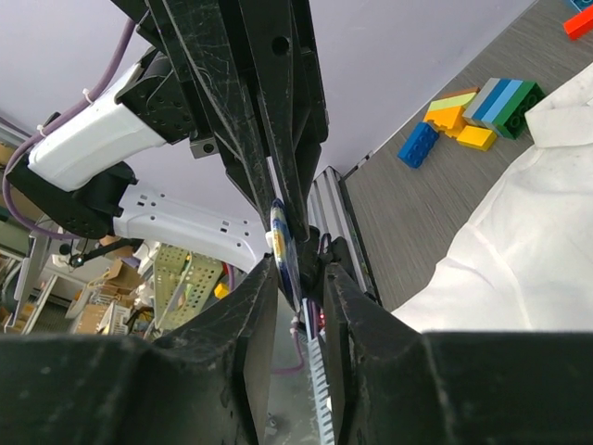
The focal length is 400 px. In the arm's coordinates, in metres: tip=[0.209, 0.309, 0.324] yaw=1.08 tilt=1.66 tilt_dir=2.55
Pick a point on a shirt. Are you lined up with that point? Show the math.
Shirt: at (571, 259)
Spot straight below the gripper: (298, 269)
Error right in the image ≈ 0.056 m
Error up in the image ≈ 0.150 m
Image right, in the arm's axes = (cos(yaw), sin(yaw)) = (cos(1.08), sin(1.08)) = (0.471, 0.882)
Image up, in the arm's axes = (-sin(yaw), cos(yaw)) = (-0.882, 0.471)
Move = error right * image right + error up * image up = 0.056 * (0.471, 0.882) + 0.150 * (-0.882, 0.471) = (-0.106, 0.120) m
Target = tip + move = (0.209, 0.309) + (-0.106, 0.120) = (0.103, 0.429) m
Length of the move = sqrt((-0.106)^2 + 0.120^2) = 0.160 m
Lined up (within 0.02 m)? 0.160 >= 0.02, so no
